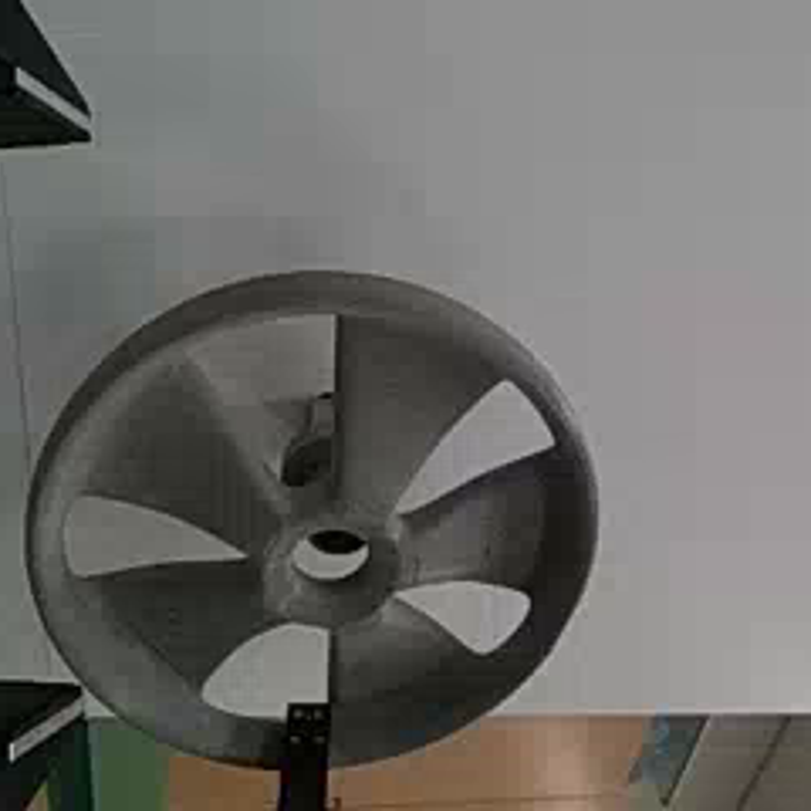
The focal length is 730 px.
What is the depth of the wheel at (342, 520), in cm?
34.7
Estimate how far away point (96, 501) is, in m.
0.49
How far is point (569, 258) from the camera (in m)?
0.45
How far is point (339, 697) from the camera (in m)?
0.43
